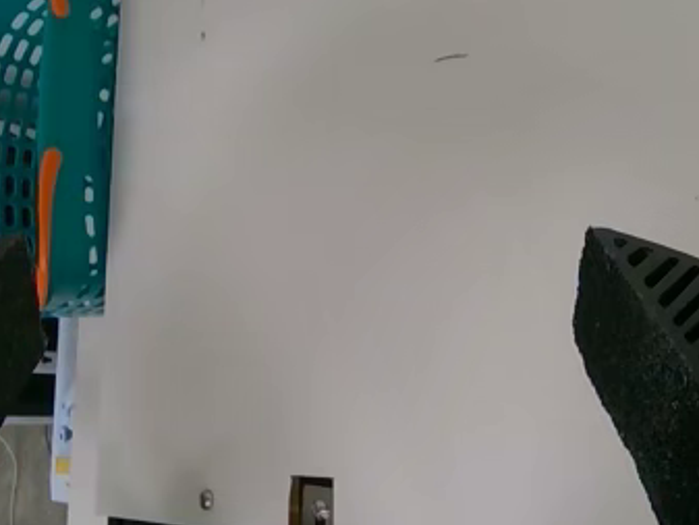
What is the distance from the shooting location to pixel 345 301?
20.15 inches

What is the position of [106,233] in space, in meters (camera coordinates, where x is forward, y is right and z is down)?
(0.725, -0.215, -0.026)

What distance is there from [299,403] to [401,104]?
0.657ft

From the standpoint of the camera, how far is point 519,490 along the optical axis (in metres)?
0.41

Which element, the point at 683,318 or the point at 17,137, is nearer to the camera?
the point at 683,318

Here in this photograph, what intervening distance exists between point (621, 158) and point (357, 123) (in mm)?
184

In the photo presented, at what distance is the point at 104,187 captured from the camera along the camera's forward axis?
72.6 cm

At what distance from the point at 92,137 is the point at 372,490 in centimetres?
41.8

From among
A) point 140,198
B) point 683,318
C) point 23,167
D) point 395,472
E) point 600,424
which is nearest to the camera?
point 683,318

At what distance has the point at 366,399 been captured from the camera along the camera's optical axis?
489 mm

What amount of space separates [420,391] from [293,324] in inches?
4.54

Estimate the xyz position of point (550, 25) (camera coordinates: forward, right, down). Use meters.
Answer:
(0.434, 0.108, -0.126)

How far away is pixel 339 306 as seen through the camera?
51.6 cm

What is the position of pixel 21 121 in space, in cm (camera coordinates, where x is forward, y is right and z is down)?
(96.1, -38.6, -16.6)

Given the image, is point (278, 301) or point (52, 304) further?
point (52, 304)

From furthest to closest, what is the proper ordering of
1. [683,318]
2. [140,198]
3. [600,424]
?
[140,198], [600,424], [683,318]

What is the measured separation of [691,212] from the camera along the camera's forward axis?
37.0 centimetres

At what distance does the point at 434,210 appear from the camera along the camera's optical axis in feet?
1.55

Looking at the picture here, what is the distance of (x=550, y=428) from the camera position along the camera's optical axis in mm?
405

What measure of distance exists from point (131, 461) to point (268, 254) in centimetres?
21.9

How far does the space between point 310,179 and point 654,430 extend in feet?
1.53

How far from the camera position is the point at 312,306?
53.2 cm
